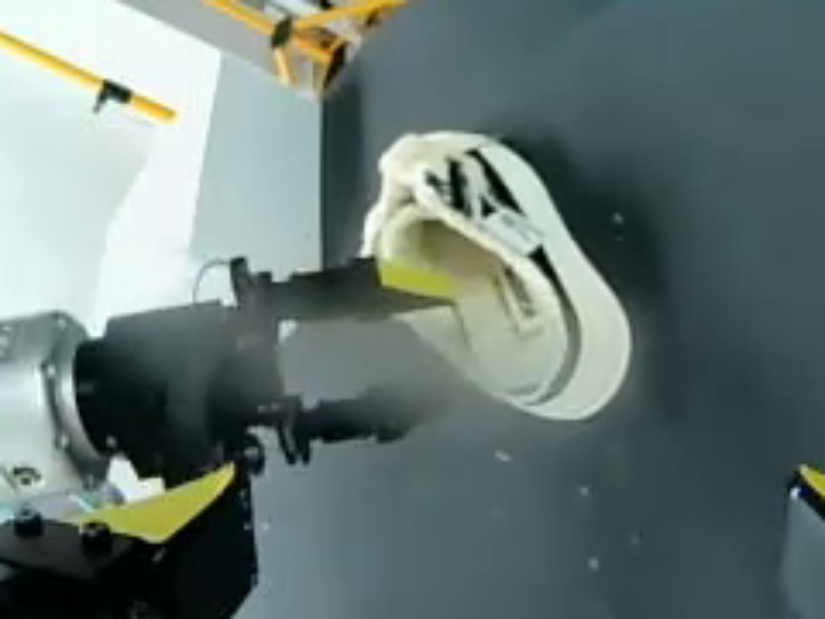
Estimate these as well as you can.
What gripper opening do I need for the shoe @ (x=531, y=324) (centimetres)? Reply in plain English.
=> Measured across, the shoe @ (x=531, y=324) comes to 10.1cm.
